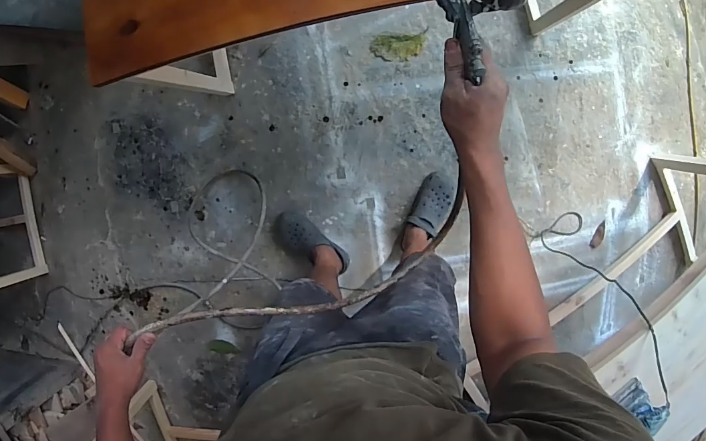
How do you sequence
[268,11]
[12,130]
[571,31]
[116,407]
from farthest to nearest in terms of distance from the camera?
[12,130] → [571,31] → [268,11] → [116,407]

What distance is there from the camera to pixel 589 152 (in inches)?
52.30

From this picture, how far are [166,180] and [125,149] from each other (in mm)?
220

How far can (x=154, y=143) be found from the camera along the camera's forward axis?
1.37 m

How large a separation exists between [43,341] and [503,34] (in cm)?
267.5

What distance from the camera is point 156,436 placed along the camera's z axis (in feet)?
5.29

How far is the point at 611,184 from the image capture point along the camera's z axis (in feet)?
4.41

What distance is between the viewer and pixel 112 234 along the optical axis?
56.37 inches

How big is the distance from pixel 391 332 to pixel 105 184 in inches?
51.24

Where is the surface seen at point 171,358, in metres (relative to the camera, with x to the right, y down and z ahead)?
(-0.745, 0.612, 1.557)

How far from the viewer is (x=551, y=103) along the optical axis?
1.28m

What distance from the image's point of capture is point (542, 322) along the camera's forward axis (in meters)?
0.43

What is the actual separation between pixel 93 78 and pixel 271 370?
609 mm

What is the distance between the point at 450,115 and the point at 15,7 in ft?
4.50

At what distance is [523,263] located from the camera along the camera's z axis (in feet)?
1.47

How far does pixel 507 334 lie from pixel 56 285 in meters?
1.94

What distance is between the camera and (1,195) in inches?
60.39

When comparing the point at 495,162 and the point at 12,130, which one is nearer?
the point at 495,162

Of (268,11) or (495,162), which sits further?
(268,11)

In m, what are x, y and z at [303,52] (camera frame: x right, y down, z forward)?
(-0.161, -0.560, 1.289)

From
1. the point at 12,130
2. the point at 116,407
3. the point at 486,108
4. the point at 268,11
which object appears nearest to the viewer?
the point at 486,108

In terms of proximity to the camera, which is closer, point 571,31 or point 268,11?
point 268,11

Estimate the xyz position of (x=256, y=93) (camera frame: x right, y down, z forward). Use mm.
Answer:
(-327, -430, 1322)
